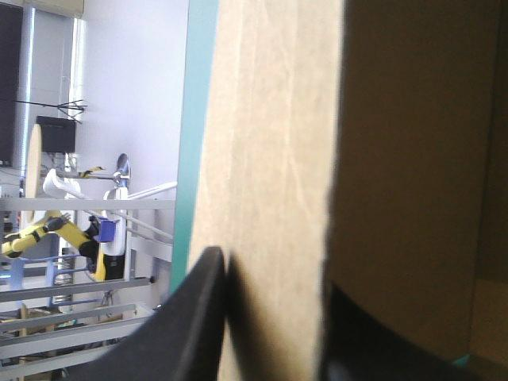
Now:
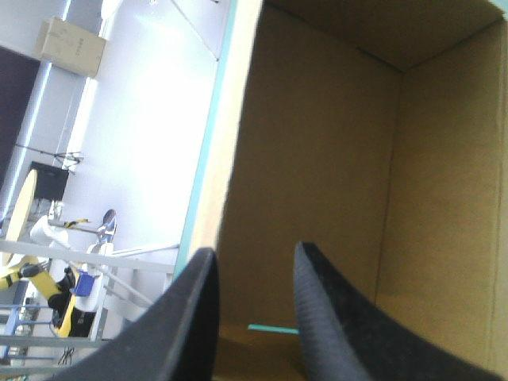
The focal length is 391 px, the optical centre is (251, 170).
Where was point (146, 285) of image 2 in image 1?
[169, 222]
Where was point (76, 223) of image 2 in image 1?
[90, 172]
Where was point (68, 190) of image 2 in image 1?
[78, 140]
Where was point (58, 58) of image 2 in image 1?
[41, 1]
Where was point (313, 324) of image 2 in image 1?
on the gripper
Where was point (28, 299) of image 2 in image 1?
[63, 249]
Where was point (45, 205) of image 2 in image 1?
[59, 158]
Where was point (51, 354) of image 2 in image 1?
[94, 297]
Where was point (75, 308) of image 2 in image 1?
[104, 253]
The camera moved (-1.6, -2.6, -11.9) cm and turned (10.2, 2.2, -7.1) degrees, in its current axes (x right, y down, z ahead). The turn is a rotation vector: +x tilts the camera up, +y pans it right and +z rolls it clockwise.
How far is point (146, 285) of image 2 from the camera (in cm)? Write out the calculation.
In image 1: (169, 222)
Lens distortion: small
Without the rotation = (169, 222) rotated by (-10.2, -2.2, 7.1) degrees = (139, 284)
Shift in x = 139 − 146 = -7 px, too small to triangulate
Depth ≈ 256.4 cm
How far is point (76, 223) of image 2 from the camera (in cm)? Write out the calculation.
In image 1: (90, 172)
Lens distortion: small
Without the rotation = (90, 172) rotated by (-10.2, -2.2, 7.1) degrees = (67, 221)
Shift in x = 67 − 76 = -9 px, too small to triangulate
Depth ≈ 361.2 cm
